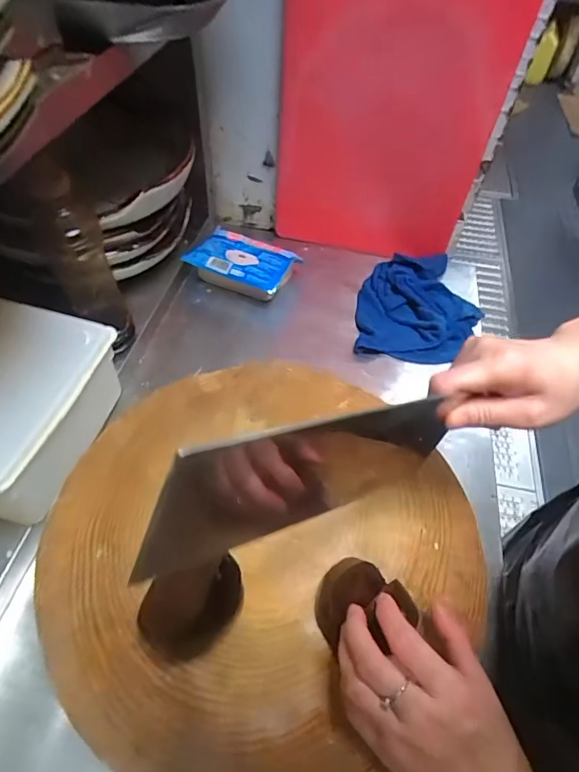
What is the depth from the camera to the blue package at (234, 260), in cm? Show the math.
Opposite edges: (187, 252), (283, 285)
Actual span parallel to the image plane ≈ 15.8 cm
Span in the image = √((283 − 187)² + (285 − 252)²) = 102 px
Focal length ≈ 470 px
Depth = focal length × actual span ÷ span in the image = 470 × 15.8 ÷ 102 = 72.8 cm
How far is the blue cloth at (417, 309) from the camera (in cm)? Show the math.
Opposite edges: (354, 314), (482, 314)
Actual span parallel to the image plane ≈ 19.5 cm
Span in the image = 482 − 354 = 128 px
Depth = focal length × actual span ÷ span in the image = 470 × 19.5 ÷ 128 = 71.6 cm
